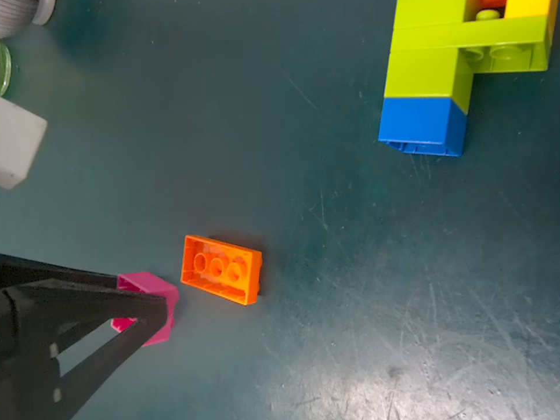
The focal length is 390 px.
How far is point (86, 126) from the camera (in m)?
0.378
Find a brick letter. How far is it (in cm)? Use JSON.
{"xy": [466, 36], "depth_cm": 16.8}
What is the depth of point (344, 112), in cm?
23.2
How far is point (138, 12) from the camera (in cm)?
34.0
